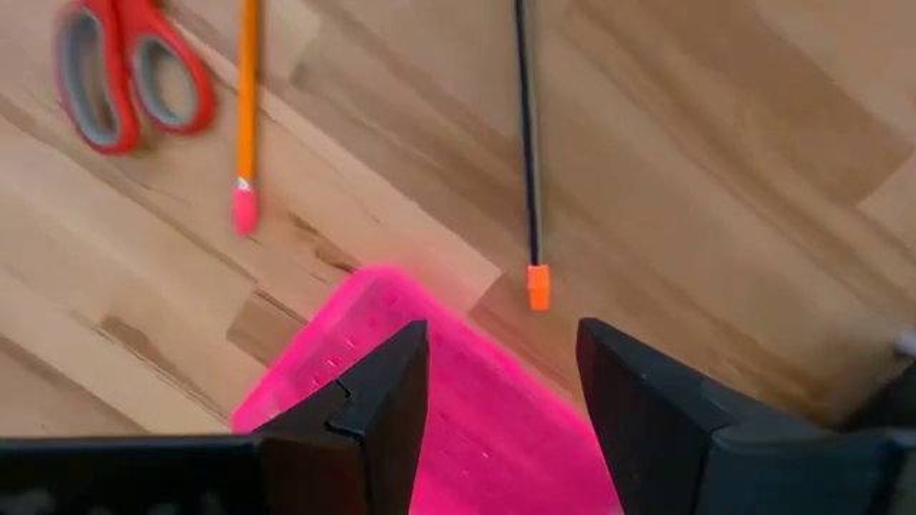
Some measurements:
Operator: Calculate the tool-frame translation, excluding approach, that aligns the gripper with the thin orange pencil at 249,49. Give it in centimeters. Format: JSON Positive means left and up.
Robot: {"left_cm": 11.5, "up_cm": 7.2}
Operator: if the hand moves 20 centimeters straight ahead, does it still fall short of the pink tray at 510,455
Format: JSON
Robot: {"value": false}
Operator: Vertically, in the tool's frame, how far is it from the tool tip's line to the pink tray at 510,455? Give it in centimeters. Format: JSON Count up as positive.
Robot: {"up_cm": -13.9}
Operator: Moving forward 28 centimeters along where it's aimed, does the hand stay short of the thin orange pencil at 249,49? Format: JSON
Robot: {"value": false}
